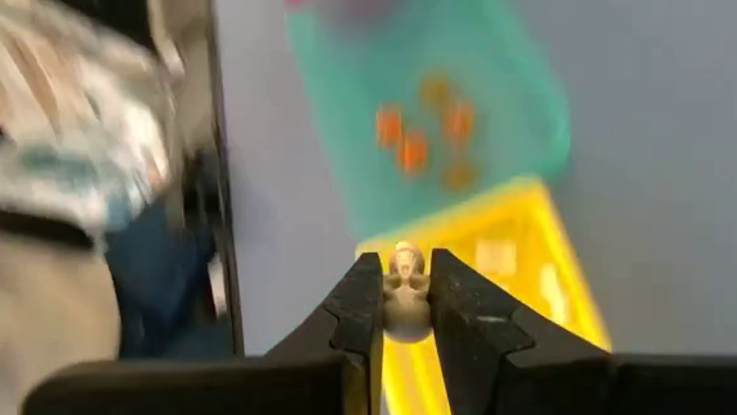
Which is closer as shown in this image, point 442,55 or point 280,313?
point 442,55

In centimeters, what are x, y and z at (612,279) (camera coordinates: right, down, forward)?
(13.0, 3.9, 22.2)

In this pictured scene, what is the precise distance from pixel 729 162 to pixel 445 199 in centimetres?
14.8

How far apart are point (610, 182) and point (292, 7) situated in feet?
1.085

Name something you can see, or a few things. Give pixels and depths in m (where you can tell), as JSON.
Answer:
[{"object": "small white skull trinket", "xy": [403, 290], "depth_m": 0.096}, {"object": "yellow basket", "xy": [506, 277]}]

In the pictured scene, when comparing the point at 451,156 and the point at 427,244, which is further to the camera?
the point at 451,156

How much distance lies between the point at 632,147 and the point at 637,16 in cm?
7.4

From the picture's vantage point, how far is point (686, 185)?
0.682ft

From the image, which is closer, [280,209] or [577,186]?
[577,186]

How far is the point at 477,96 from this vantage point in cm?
28.0

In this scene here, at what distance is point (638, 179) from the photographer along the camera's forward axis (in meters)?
0.220

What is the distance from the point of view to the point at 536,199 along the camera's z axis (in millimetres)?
195

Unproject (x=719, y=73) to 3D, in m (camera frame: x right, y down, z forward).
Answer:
(0.172, -0.066, 0.205)

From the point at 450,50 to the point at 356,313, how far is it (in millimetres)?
268

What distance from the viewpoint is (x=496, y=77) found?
0.274m

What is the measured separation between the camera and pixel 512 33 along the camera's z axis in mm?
270

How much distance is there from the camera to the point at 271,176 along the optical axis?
1.312ft

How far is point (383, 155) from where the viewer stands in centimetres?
31.9
